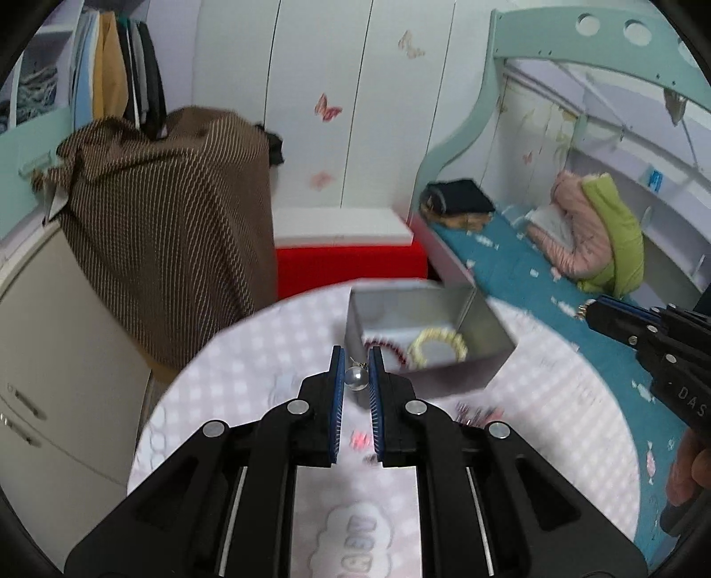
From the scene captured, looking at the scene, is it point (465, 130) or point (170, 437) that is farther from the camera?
point (465, 130)

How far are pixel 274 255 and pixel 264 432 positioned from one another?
38.17 inches

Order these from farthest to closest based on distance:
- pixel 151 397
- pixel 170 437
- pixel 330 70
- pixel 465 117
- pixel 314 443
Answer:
pixel 465 117
pixel 330 70
pixel 151 397
pixel 170 437
pixel 314 443

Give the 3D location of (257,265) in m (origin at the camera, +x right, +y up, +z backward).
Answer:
(-0.294, 0.062, -0.782)

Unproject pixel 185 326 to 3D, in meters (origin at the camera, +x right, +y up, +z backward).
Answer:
(-0.445, -0.104, -0.609)

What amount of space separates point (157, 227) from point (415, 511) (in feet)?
2.083

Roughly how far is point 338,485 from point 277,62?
130.8cm

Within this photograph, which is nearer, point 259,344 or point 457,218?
point 259,344

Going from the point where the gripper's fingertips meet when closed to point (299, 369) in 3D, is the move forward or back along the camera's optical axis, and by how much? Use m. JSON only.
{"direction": "forward", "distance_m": 0.123}

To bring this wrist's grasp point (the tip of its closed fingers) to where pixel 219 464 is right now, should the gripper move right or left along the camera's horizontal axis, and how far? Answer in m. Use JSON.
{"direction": "left", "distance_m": 0.036}

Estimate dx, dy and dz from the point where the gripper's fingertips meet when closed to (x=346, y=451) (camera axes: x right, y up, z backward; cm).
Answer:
(-0.8, -10.1, -6.4)

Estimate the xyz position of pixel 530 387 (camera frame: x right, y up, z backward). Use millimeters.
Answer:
(201, -117, -252)

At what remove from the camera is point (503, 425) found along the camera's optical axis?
0.215ft

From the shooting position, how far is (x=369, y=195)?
4.352 ft

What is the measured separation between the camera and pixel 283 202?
1252 millimetres

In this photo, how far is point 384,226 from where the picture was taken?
120.3 cm

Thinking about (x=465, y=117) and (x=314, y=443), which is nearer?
(x=314, y=443)

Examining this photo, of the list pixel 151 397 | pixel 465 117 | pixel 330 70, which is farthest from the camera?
pixel 465 117

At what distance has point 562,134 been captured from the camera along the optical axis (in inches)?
47.28

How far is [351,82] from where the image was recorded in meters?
0.949

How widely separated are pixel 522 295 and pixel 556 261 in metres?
0.439

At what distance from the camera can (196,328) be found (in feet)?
1.957

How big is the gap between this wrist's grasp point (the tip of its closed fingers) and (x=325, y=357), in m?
0.146

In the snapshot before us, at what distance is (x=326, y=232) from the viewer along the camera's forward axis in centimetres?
111.0

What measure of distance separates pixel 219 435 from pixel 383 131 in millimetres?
1321

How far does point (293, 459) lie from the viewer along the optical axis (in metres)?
0.063

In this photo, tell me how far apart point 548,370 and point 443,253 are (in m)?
0.895
